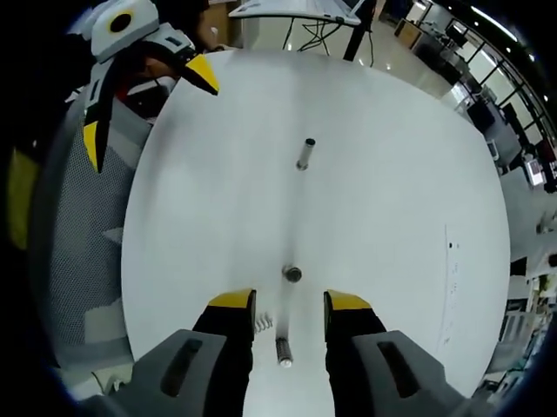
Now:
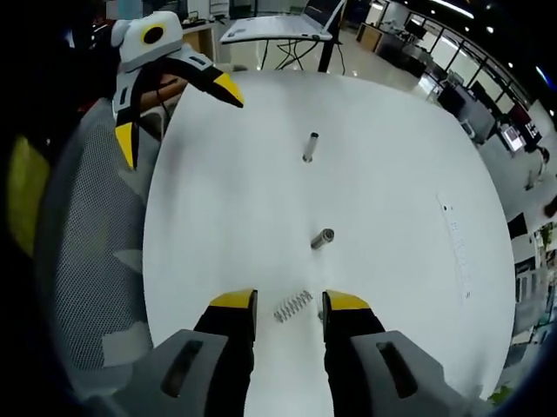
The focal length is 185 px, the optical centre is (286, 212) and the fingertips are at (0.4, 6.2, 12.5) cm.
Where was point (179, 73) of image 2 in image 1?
[156, 56]
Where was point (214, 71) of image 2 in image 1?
[187, 53]
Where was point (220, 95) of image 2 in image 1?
[194, 80]
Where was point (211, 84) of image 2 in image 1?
[184, 68]
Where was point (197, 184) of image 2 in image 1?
[181, 176]
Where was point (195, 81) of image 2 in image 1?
[171, 64]
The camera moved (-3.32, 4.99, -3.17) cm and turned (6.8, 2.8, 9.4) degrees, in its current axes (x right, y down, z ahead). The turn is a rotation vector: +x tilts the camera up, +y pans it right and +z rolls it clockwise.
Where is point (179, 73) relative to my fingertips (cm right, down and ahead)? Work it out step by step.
In image 1: (156, 56)
Lens distortion: too large to triangulate
Depth ≈ 14.6 cm
Right of the camera ≈ -12.9 cm
Down from the camera ≈ -16.8 cm
From the fingertips = (right, down, depth) - fingertips = (-12.9, -16.8, 14.6) - (0.4, 6.2, 12.5) = (-13.3, -23.0, 2.1) cm
Would closing now pinch that exact spot? no
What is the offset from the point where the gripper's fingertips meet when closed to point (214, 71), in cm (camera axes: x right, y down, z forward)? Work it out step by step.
In image 1: (187, 53)
Lens distortion: too large to triangulate
Depth ≈ 15.2 cm
Right of the camera ≈ -8.2 cm
Down from the camera ≈ -16.0 cm
From the fingertips = (right, down, depth) - fingertips = (-8.2, -16.0, 15.2) - (0.4, 6.2, 12.5) = (-8.6, -22.2, 2.7) cm
Would closing now pinch that exact spot? no
